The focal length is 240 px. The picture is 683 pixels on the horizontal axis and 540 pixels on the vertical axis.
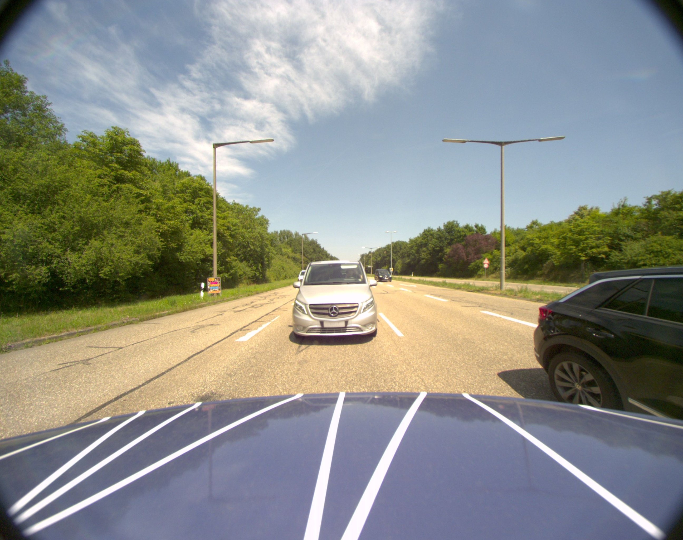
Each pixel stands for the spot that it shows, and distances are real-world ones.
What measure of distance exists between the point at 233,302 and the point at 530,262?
3571cm

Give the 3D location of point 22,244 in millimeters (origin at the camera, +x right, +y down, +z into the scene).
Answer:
(-10581, -924, 7920)

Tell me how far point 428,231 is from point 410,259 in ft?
38.1

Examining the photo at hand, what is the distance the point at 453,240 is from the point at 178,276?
54339 mm

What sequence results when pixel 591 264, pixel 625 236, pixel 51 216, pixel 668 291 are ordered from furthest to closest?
pixel 591 264, pixel 625 236, pixel 51 216, pixel 668 291

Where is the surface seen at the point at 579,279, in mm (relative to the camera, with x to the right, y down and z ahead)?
(24120, 647, 24406)

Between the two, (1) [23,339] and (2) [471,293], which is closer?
(1) [23,339]

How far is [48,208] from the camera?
10040mm

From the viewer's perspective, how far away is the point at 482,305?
10721 mm

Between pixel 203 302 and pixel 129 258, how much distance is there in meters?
3.55

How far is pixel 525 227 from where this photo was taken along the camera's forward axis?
155 ft

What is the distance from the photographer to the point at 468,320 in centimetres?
752

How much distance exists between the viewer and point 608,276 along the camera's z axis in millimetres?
22299

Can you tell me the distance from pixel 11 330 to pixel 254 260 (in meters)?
26.2

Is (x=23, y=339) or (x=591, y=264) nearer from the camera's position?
(x=23, y=339)

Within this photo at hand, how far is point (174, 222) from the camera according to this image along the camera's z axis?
14.4 m

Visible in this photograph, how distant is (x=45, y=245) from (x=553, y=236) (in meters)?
42.2

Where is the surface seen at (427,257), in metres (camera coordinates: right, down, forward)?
(21.92, -3.99, 62.02)

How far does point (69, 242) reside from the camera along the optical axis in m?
9.26

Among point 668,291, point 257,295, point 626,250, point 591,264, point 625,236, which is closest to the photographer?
point 668,291

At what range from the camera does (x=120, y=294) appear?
44.2 feet

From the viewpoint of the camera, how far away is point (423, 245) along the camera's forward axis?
212 ft

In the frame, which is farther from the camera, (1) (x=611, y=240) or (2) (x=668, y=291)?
(1) (x=611, y=240)
